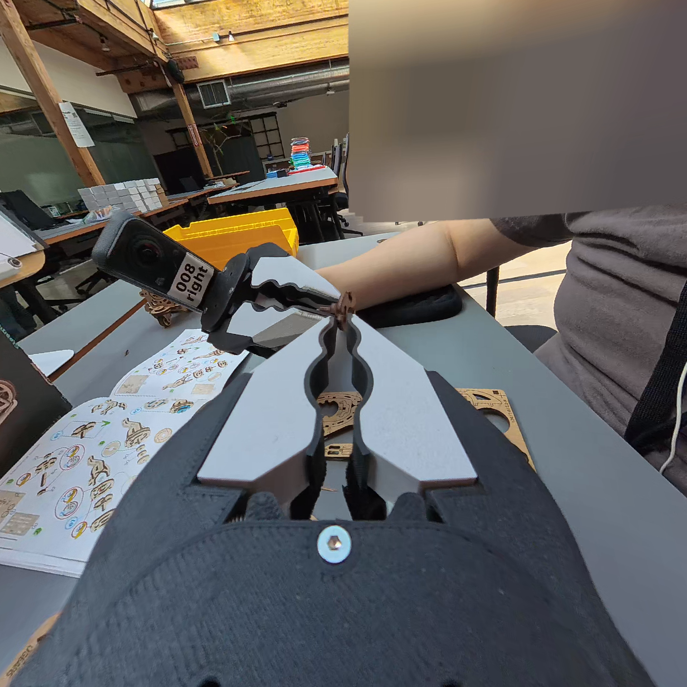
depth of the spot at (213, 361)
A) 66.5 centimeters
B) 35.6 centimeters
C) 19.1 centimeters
B
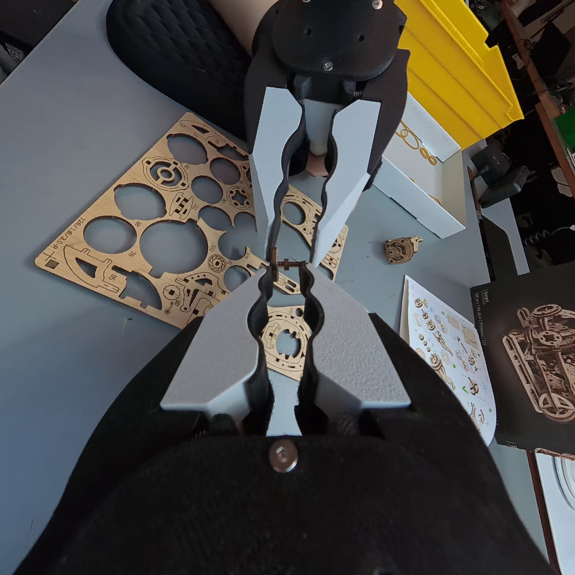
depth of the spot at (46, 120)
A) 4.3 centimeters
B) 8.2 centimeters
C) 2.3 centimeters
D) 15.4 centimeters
D
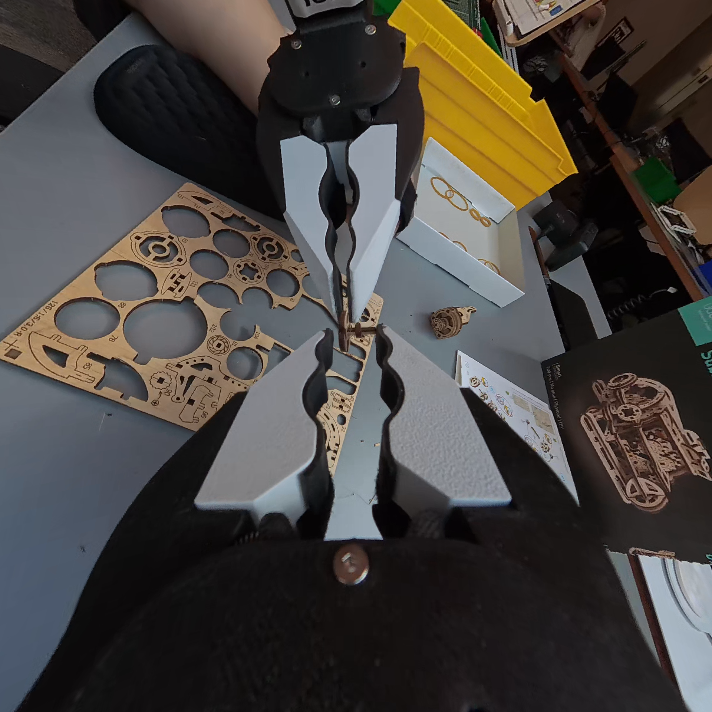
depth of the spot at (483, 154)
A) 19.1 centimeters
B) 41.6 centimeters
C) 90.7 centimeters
B
